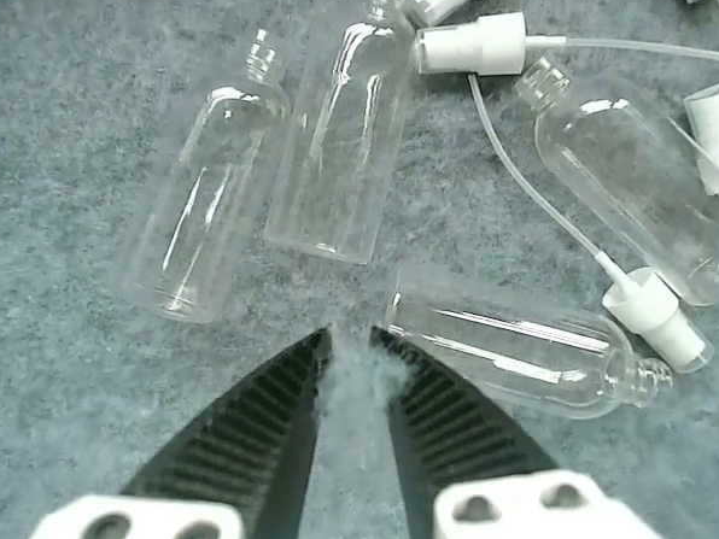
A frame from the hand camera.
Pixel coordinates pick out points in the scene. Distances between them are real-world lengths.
### how far is it the spot at (5, 504) to the spot at (62, 148)
6.2 inches

### i need the depth for the spot at (62, 148)
9.3 inches

### Along the viewing direction, how far away is the spot at (267, 227)?
9.1 inches

### Please report the distance between the lens and the spot at (62, 396).
9.4 inches

### What's the range from the camera to the spot at (5, 504)?
9.5 inches

